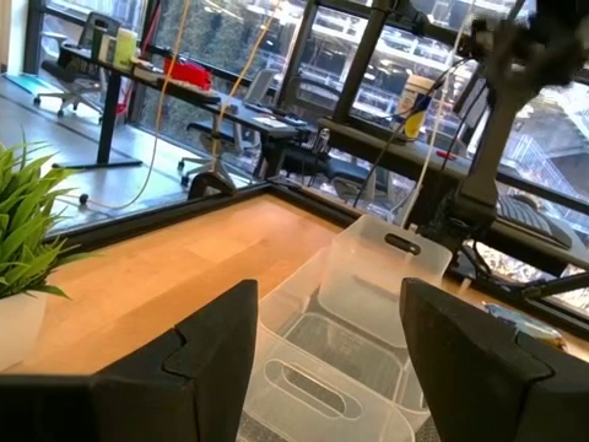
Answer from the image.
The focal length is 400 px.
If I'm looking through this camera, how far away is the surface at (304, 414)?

318 millimetres.

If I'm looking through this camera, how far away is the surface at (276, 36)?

3219 millimetres.

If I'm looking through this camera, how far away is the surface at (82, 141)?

3096 millimetres.

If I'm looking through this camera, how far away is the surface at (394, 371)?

416 millimetres.

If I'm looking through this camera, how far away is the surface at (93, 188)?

2576 millimetres.

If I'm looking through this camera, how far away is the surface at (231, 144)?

2865 millimetres.

